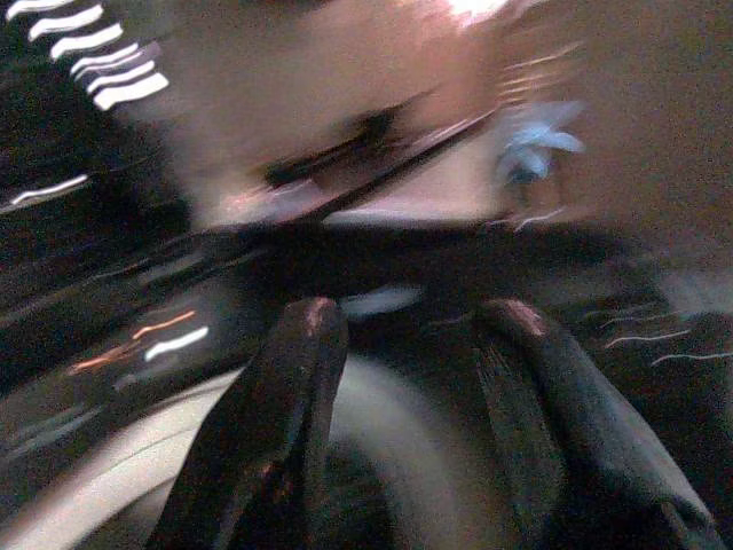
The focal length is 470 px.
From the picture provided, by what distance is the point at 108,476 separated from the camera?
0.46 metres

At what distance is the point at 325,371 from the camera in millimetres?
81

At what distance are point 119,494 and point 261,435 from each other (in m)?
0.51

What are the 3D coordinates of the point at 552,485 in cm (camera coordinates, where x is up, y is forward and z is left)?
(-2.9, 6.6, -2.6)

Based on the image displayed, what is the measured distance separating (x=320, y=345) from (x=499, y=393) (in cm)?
3.8

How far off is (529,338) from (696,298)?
0.776 ft

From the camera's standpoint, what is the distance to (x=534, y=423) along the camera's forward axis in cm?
7.1

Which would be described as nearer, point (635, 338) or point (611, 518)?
point (611, 518)

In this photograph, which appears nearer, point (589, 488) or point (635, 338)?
point (589, 488)

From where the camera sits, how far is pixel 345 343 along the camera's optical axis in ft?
0.33

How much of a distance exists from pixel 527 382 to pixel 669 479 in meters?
0.02

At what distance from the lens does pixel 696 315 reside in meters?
0.25

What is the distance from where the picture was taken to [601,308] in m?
0.27

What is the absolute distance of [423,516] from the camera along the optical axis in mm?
361

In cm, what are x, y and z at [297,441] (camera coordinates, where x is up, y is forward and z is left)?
(-2.2, 6.4, 1.0)

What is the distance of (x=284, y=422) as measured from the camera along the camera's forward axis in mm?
64

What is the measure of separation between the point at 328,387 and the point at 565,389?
0.130ft

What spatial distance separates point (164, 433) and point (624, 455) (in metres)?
0.51

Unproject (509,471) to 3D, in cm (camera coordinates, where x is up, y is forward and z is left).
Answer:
(-3.6, 8.7, -2.6)

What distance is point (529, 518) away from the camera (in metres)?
0.08
